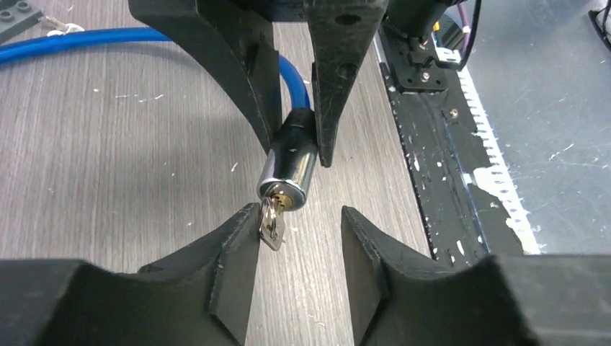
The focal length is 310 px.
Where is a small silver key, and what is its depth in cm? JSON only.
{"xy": [272, 226], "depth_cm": 14.2}
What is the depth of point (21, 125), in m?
0.244
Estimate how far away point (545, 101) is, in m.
0.422
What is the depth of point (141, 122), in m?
0.270
